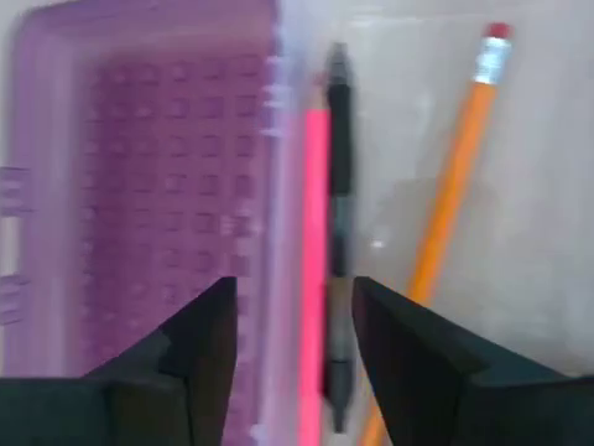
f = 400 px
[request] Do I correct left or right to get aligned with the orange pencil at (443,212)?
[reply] right
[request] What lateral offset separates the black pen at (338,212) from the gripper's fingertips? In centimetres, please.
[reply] 1.6 right
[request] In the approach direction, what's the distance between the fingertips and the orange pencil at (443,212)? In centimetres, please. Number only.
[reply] 3.0
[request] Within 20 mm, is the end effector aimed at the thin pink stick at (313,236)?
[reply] yes
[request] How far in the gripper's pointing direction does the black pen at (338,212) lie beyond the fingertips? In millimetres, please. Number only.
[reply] 35
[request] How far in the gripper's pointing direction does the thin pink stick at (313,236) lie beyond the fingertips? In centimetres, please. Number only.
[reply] 3.3
